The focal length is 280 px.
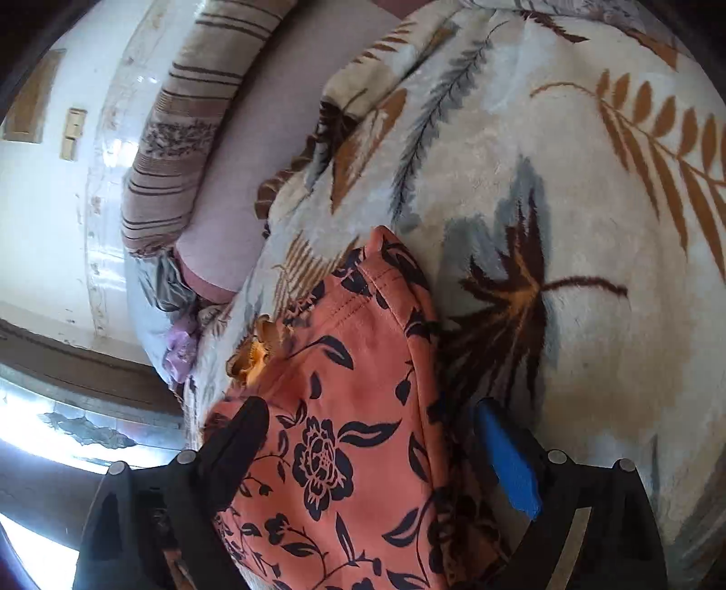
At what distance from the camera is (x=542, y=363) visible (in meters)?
0.101

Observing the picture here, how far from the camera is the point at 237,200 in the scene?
418 millimetres

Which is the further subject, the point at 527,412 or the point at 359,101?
the point at 359,101

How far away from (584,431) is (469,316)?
82 mm

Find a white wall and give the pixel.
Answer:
(41, 204)

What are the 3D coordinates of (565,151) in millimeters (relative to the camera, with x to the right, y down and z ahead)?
(93, -79, 89)

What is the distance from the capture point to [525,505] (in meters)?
0.060

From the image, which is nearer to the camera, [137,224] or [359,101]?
[359,101]

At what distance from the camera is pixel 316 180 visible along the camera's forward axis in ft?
1.120

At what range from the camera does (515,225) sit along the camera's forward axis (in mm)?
121

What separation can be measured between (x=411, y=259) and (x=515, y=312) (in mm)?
67

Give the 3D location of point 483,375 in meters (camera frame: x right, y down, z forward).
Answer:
(0.056, 0.027, 0.125)

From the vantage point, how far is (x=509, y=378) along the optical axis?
0.114 metres

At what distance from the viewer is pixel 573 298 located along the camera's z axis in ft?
0.302

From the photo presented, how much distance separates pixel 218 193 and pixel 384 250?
414 mm

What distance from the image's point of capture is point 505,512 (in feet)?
0.306

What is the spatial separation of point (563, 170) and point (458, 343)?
10.5 cm

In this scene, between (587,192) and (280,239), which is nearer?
(587,192)
